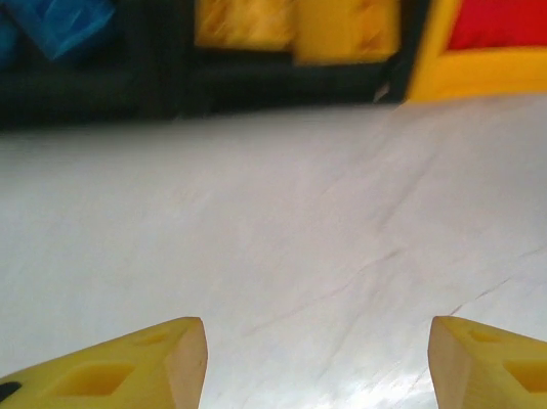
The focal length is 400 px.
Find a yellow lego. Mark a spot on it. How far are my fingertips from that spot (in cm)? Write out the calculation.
Where the fingertips would meet: pixel (317, 339), depth ≈ 9.3 cm
Yellow lego: pixel (347, 21), depth ≈ 18.3 cm
Ahead = object depth - fingertip depth = 18.3 - 9.3 = 9.0 cm
Right of the fingertips ≈ 1.5 cm
Down from the fingertips ≈ -11.1 cm
Straight-line distance = √(ahead² + right² + down²) = √(9.0² + 1.5² + (-11.1)²) = 14.4 cm
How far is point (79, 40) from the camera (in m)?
0.191
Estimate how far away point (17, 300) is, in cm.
20.1
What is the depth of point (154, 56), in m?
0.168
